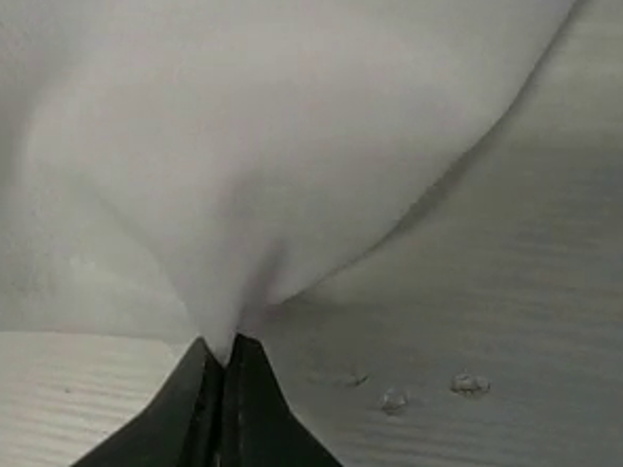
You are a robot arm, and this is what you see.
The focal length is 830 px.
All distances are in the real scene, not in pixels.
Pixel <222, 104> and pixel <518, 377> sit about 6.5 cm from each other.
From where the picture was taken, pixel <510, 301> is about 12.9 cm away.
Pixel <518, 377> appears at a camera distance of 13.6 cm.
